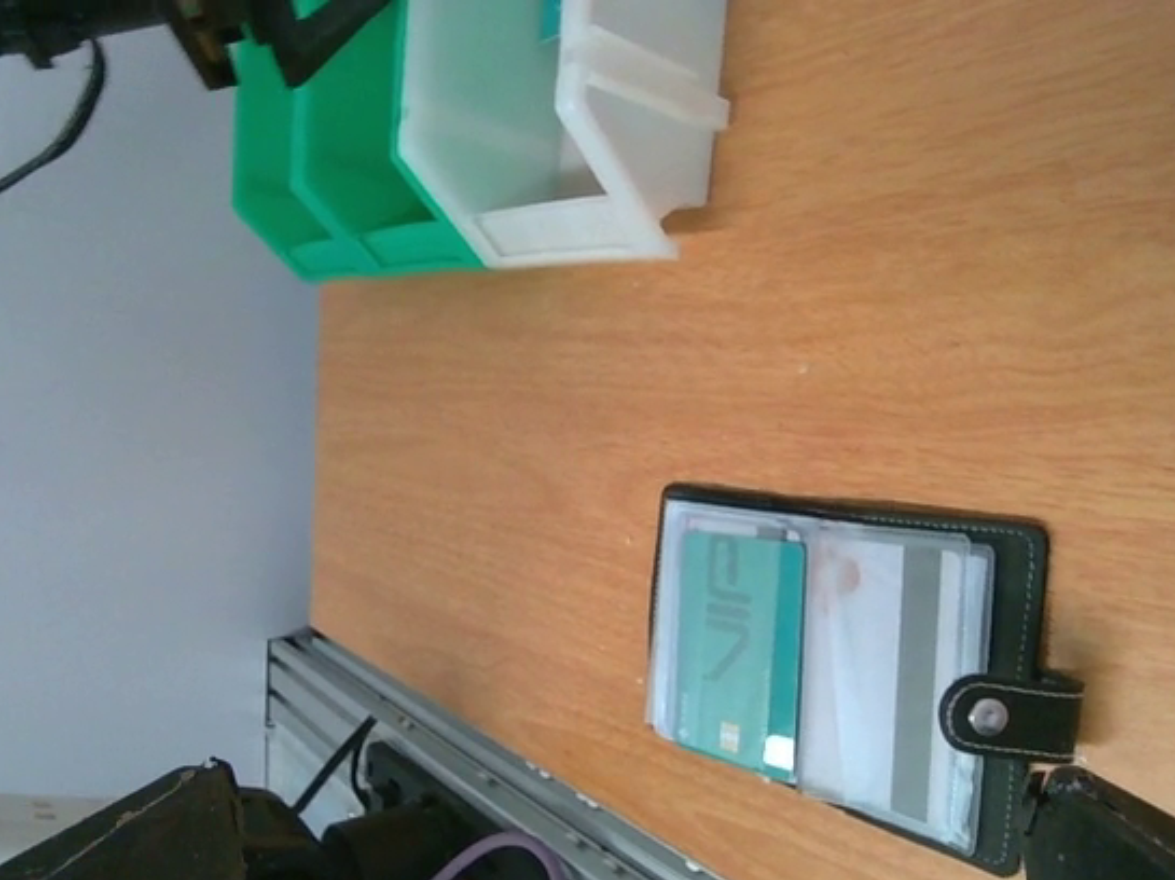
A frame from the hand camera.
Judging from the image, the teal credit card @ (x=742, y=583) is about 8.4 cm long.
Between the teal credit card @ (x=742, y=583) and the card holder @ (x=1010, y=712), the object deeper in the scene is the teal credit card.
